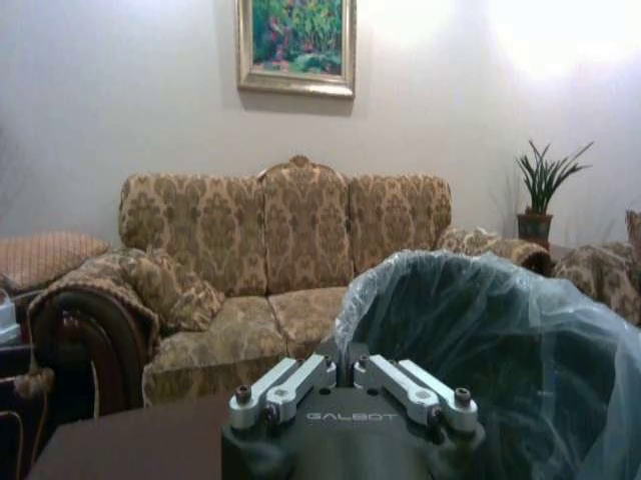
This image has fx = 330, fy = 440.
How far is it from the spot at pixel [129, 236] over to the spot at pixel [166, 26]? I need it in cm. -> Estimated: 98 cm.
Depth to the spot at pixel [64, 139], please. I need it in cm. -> I'd estimate 183 cm.
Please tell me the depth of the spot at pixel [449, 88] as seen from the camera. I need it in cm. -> That's 257 cm.
